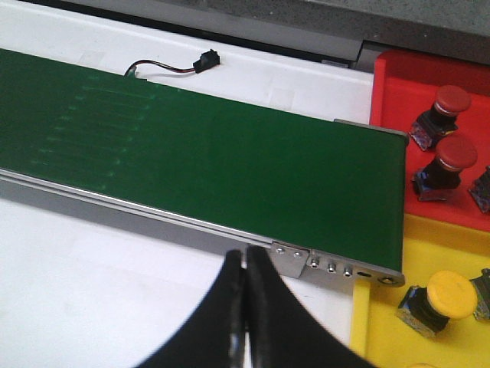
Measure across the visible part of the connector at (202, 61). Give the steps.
Real size ≈ 4.0 cm
Endpoints: (193, 66), (218, 55)
Size in pixels = √((218 - 193)² + (66 - 55)²) = 27 px
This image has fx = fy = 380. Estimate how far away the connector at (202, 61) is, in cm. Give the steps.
Distance = focal length · real size / size in pixels = 380 · 4.0 / 27 = 56.3 cm
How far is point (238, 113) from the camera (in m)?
0.401
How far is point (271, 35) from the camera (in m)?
0.554
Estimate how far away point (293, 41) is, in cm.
55.3
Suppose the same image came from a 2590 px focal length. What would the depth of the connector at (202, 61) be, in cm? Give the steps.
Distance = focal length · real size / size in pixels = 2590 · 4.0 / 27 = 383.7 cm
